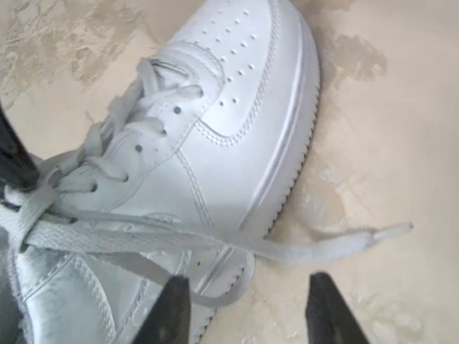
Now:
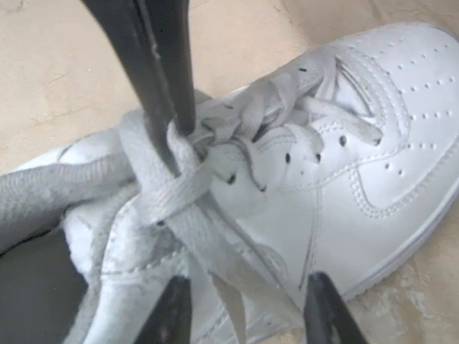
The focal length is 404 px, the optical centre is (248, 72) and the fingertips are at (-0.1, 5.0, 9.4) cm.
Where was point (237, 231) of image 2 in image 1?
[115, 218]
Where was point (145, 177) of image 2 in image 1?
[7, 225]
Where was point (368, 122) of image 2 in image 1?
[184, 86]
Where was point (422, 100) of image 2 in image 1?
[228, 42]
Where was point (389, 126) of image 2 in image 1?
[204, 77]
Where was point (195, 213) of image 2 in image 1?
[45, 225]
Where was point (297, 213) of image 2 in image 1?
[170, 178]
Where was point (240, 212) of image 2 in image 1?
[113, 205]
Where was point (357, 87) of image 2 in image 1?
[172, 68]
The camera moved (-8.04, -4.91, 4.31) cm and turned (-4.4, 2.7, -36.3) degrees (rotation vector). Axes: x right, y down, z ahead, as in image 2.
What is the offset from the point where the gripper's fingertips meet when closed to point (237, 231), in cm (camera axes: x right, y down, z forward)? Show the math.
Match in image 1: (115, 218)
Lens distortion: small
Corrected for the turn = (115, 218) rotated by (4.4, -2.7, 36.3) degrees = (45, 76)
Shift in x = 45 - 237 = -192 px
Pixels from centre = 45 - 248 = -203 px
Depth = (focal length * move right - pixels from centre * move ahead) / shift = (404 * (-8.04) - (-203) * 4.31) / (-192) = (-3248.16 - (-874.93)) / (-192) = -2373.23 / (-192) = 12.4 cm
Right of the camera ~ -0.3 cm
Down from the camera ~ 4.6 cm
Offset = (right, down, depth) - fingertips = (-0.3, 4.6, 12.4) - (-0.1, 5.0, 9.4) = (-0.2, -0.4, 3.0) cm
Would the fingertips close on that exact spot? no
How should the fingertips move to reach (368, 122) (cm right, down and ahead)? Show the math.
Match in image 1: (184, 86)
Lens distortion: small
Corrected for the turn = (184, 86) rotated by (4.4, -2.7, 36.3) degrees = (179, 10)
Shift in x = 179 - 368 = -189 px
Pixels from centre = 179 - 248 = -69 px
Depth = (focal length * move right - pixels from centre * move ahead) / shift = (404 * (-8.04) - (-69) * 4.31) / (-189) = (-3248.16 - (-297.39)) / (-189) = -2950.77 / (-189) = 15.6 cm
Right of the camera = (x - centre x) * depth / focal length = (368 - 248) * 15.6 / 404 = 4.6 cm
Down from the camera = (y - centre y) * depth / focal length = (122 - 72) * 15.6 / 404 = 1.9 cm
Offset = (right, down, depth) - fingertips = (4.6, 1.9, 15.6) - (-0.1, 5.0, 9.4) = (4.7, -3.1, 6.2) cm
Would the fingertips close on that exact spot? no
